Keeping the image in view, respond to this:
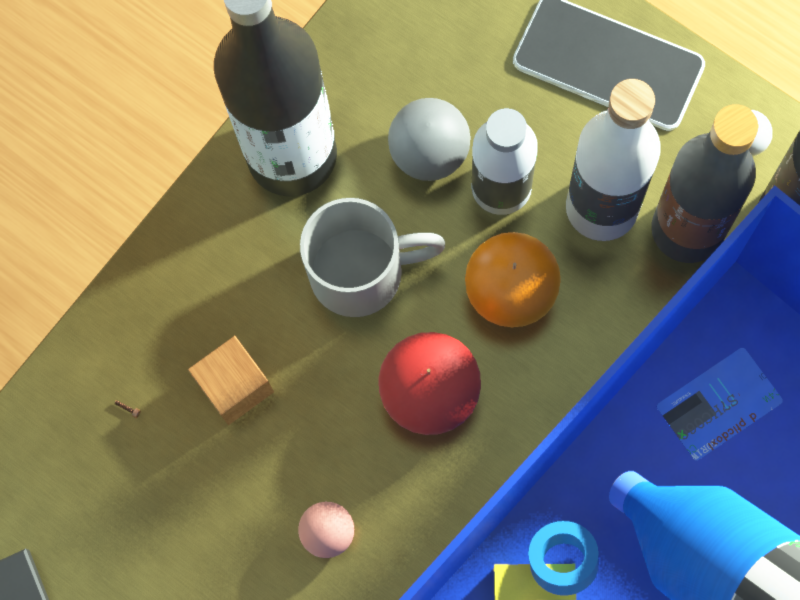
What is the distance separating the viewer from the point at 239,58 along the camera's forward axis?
110.5 cm

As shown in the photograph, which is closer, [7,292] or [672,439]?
[672,439]

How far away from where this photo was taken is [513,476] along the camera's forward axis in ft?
3.555

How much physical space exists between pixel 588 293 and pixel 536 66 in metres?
0.198

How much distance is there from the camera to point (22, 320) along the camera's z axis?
2077mm

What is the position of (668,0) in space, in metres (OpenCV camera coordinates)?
(0.363, -0.405, 2.161)

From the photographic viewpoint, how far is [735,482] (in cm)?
124.4

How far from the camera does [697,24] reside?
2151 millimetres

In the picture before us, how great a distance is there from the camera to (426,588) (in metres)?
1.112

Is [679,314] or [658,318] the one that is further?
[679,314]

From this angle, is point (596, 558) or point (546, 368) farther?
point (546, 368)

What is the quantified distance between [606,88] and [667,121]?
0.189ft

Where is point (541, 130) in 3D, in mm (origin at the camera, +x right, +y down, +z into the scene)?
(118, -141, 1327)

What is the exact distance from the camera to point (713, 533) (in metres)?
1.078

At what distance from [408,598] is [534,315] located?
0.274m

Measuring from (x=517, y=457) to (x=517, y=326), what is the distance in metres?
0.103

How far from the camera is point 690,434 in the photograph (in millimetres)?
1254

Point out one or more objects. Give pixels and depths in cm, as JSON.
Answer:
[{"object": "block", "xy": [231, 380], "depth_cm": 123.5}, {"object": "bottle", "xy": [614, 164], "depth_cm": 114.9}]
